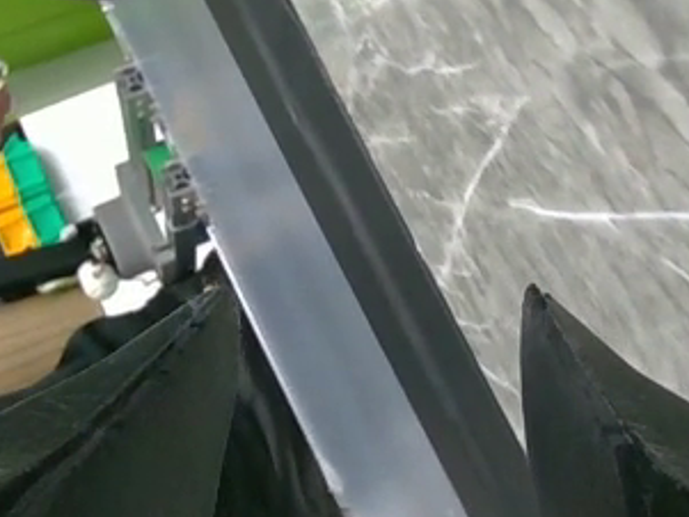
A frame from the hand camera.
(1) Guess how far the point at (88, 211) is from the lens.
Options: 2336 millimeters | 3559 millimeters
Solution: 2336 millimeters
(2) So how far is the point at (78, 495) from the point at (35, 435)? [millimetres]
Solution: 10 millimeters
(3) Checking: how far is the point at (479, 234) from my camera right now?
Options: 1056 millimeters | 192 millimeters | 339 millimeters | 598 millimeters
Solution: 339 millimeters
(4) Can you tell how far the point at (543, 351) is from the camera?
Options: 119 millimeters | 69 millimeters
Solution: 119 millimeters
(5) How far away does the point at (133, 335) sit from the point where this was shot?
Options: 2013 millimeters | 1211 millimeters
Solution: 1211 millimeters
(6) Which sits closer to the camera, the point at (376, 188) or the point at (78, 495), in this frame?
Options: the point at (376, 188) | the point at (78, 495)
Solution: the point at (78, 495)
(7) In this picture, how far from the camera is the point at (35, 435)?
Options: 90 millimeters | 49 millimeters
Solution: 90 millimeters
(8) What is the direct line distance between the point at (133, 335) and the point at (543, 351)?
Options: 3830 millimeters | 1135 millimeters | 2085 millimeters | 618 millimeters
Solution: 1135 millimeters
